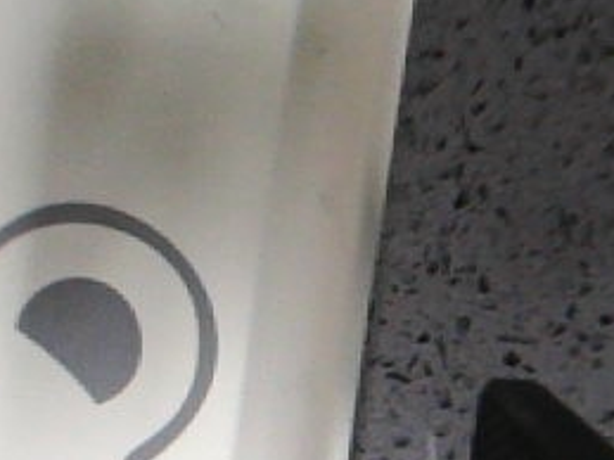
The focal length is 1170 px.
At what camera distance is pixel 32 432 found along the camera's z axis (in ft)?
0.510

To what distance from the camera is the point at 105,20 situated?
15.3cm

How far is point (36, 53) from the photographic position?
0.152 metres

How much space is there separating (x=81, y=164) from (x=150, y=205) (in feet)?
0.035

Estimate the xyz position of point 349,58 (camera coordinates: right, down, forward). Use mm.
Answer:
(5, -22, 151)

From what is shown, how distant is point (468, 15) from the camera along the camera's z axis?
157mm

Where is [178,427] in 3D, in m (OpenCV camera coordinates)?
(-0.017, 0.026, 0.156)

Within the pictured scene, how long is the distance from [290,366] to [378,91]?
0.122ft

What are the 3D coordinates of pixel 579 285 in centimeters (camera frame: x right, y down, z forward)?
(3.6, 0.7, 16.0)

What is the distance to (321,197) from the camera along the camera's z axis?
0.499 feet

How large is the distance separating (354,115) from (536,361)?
4.2 cm

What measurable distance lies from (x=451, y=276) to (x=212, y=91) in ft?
0.133

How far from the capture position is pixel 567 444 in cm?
10.4

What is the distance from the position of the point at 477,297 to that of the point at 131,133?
51 millimetres

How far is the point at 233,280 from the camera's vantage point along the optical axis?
156 millimetres

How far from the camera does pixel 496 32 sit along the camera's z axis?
0.518ft

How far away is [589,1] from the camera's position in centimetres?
15.8

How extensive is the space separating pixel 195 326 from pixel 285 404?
16 mm
